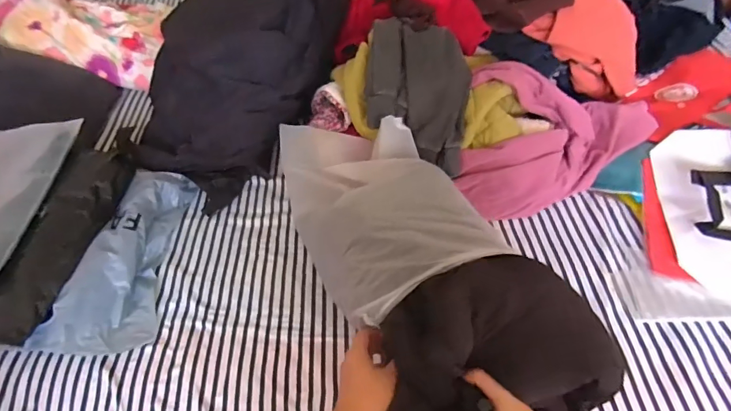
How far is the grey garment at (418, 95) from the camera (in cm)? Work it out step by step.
Edge pixels: (445, 29), (446, 174)
Physical span ≈ 29.0 cm
Span in the image = sqrt((446 - 445)^2 + (174 - 29)^2) = 145 px
Focal length ≈ 410 px
Depth = focal length * physical span / span in the image = 410 * 29.0 / 145 = 82.0 cm
